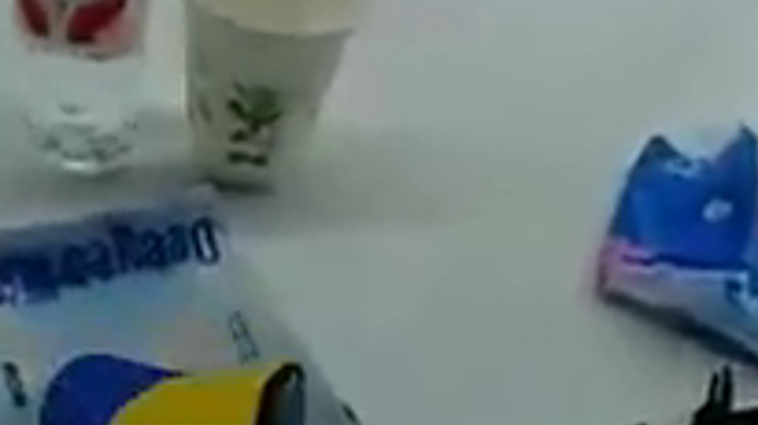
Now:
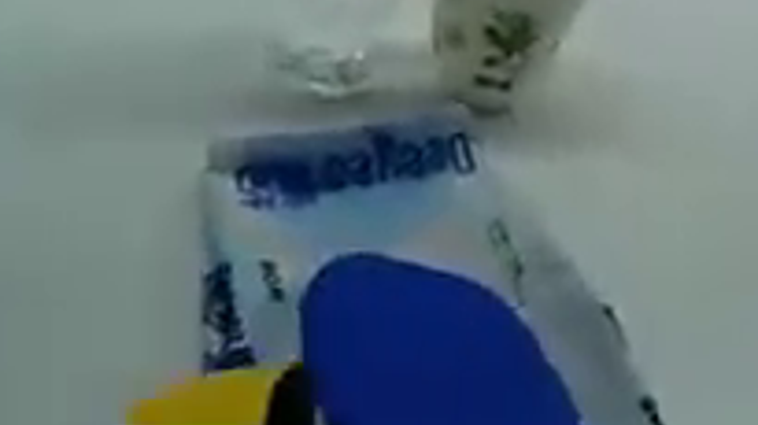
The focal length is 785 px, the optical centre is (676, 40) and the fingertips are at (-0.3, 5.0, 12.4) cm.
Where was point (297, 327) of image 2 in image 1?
out of view
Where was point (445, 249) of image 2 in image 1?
[184, 347]
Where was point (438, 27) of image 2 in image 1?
[191, 97]
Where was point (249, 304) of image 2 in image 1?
out of view
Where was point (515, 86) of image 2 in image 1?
[272, 160]
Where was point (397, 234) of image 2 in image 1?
[137, 332]
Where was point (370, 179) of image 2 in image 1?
[111, 271]
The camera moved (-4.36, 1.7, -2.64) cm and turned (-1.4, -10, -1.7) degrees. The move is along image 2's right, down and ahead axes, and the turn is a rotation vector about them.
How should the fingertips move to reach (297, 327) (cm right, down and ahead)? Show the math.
Match in image 1: out of view, so can't triangulate
Depth ~ 20.3 cm
Right of the camera ~ -11.3 cm
Down from the camera ~ 8.5 cm
From the fingertips = (right, down, depth) - fingertips = (-11.3, 8.5, 20.3) - (-0.3, 5.0, 12.4) = (-11.0, 3.5, 7.9) cm
Between the fingers? no
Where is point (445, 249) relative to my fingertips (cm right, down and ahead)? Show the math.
Match in image 1: (184, 347)
Lens distortion: too large to triangulate
Depth ~ 25.1 cm
Right of the camera ~ -7.8 cm
Down from the camera ~ 7.1 cm
From the fingertips = (right, down, depth) - fingertips = (-7.8, 7.1, 25.1) - (-0.3, 5.0, 12.4) = (-7.5, 2.1, 12.7) cm
Between the fingers? no
